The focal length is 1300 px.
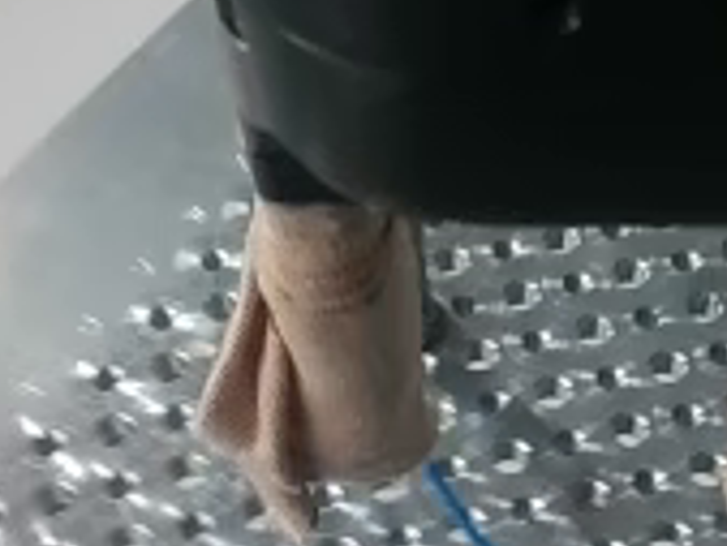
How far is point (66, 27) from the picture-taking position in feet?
1.259

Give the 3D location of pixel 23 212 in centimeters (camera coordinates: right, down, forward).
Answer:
(-8.5, -1.5, 34.4)

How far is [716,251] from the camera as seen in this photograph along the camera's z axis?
32.0cm

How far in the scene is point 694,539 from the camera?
0.276 metres

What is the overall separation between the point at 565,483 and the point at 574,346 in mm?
37

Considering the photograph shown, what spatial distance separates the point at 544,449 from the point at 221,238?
9.9 centimetres

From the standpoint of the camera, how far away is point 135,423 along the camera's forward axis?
0.305 meters

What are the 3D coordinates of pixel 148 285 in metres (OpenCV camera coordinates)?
(-0.052, 0.003, 0.328)

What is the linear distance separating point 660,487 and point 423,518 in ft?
0.175

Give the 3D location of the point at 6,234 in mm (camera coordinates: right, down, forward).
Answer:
(-88, -9, 340)

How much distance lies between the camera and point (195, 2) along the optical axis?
38.3cm

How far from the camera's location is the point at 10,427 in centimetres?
30.7

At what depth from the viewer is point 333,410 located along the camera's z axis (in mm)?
145

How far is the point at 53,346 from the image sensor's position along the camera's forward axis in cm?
32.0

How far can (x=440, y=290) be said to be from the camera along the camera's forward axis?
32.0 cm

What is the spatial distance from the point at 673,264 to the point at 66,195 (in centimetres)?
15.5
